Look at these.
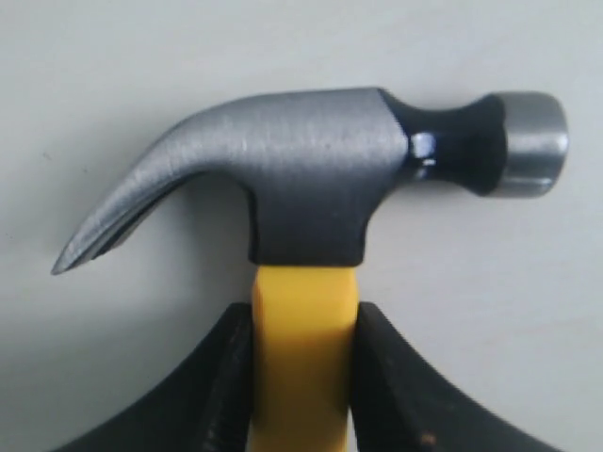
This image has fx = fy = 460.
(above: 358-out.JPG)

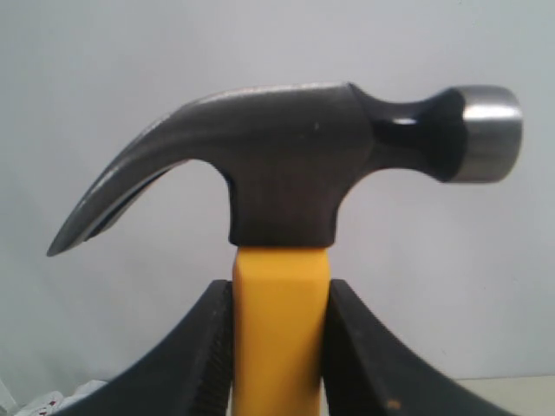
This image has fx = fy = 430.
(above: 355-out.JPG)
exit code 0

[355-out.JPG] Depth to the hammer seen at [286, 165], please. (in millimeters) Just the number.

95

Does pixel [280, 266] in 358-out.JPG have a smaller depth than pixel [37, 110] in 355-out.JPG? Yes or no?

yes

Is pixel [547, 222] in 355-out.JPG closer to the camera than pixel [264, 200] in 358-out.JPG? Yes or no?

no

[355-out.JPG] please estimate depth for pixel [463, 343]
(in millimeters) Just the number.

513

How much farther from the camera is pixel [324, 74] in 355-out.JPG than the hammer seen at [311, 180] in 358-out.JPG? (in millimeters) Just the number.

362

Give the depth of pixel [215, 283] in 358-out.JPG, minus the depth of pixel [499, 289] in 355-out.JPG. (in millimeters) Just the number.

-350

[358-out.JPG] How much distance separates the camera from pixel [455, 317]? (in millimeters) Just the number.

125

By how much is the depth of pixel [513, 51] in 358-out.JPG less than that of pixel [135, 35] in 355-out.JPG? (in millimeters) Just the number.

388

